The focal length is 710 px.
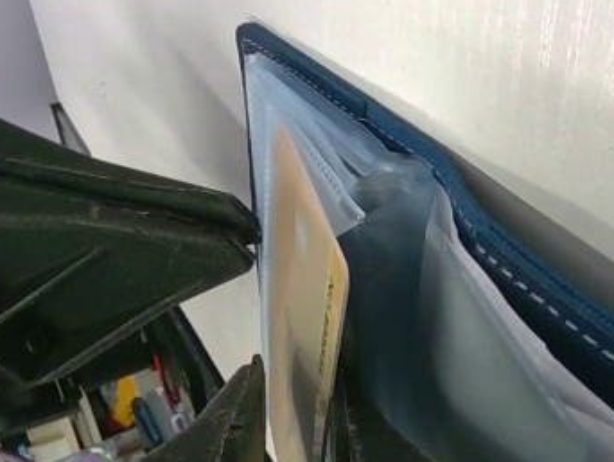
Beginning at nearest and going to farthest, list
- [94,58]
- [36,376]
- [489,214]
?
[489,214]
[36,376]
[94,58]

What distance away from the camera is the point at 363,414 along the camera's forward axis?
0.109 m

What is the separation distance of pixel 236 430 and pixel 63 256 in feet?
0.314

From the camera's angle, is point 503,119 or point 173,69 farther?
point 173,69

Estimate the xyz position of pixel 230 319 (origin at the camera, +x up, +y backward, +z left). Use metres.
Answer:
(-0.038, -0.301, 0.032)

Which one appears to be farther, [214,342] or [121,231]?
[214,342]

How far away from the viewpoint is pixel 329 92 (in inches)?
5.54

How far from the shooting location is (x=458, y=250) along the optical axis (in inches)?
4.09

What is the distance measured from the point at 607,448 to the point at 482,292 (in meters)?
0.027

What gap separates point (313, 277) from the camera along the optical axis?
0.126m

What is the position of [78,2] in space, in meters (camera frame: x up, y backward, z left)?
(0.122, -0.390, 0.123)

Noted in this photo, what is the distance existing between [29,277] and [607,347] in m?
0.150

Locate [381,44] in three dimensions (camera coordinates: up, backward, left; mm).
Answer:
(32, -124, -13)

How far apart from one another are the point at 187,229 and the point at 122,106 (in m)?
0.217

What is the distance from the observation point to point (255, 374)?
13.6cm

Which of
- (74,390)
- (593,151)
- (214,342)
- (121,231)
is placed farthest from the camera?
(74,390)

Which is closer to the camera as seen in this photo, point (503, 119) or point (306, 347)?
point (503, 119)

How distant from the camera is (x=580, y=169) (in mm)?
89

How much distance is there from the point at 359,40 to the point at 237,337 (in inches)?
7.60

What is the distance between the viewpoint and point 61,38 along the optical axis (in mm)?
500

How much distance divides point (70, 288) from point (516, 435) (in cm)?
13.2

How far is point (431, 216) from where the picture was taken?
11.3 centimetres

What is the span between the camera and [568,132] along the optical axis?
3.53 inches
